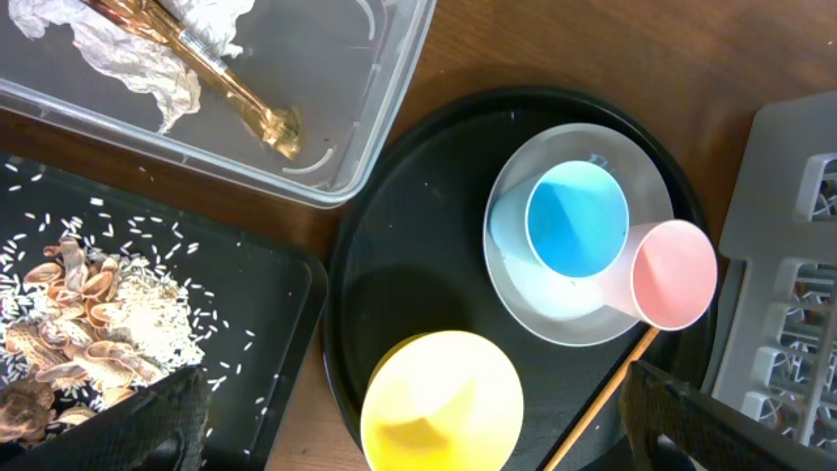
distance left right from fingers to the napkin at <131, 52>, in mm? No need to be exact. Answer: Left by 186 mm
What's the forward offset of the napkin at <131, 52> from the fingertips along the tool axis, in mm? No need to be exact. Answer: 224 mm
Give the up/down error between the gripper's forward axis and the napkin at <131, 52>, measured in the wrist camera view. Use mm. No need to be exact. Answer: Up by 59 mm
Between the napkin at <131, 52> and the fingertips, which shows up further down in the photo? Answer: The fingertips
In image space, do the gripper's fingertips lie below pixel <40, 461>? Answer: No
